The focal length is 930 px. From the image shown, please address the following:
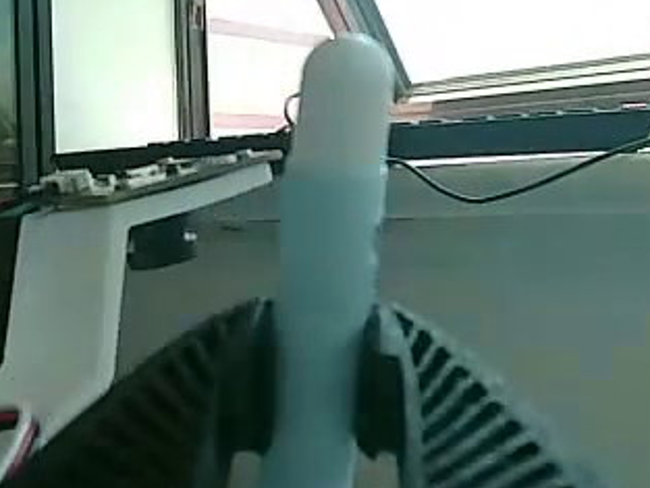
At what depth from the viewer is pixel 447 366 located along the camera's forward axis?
11.3 centimetres

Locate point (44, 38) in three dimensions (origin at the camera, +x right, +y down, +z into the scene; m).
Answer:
(-0.235, -0.172, 0.785)

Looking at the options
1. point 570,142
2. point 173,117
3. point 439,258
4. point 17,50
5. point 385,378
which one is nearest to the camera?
point 385,378

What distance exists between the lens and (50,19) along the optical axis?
79.4 cm

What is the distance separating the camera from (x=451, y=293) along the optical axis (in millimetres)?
551

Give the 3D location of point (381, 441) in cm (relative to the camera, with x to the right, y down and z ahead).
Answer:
(0.7, 2.5, 12.0)

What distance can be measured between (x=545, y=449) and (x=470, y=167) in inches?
15.60

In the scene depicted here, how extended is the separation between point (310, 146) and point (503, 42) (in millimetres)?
927

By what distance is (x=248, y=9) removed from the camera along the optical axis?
96.7 centimetres

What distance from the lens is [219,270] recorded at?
67.7 centimetres

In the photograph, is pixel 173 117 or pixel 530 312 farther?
pixel 173 117

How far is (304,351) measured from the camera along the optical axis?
4.86 inches

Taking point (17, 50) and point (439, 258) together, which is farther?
point (17, 50)

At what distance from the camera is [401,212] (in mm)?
521

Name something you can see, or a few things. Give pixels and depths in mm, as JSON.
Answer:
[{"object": "pen", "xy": [322, 252], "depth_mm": 121}]

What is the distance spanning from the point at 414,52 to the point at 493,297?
60.5 centimetres

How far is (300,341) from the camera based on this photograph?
124mm

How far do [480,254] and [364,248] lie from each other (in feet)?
1.383
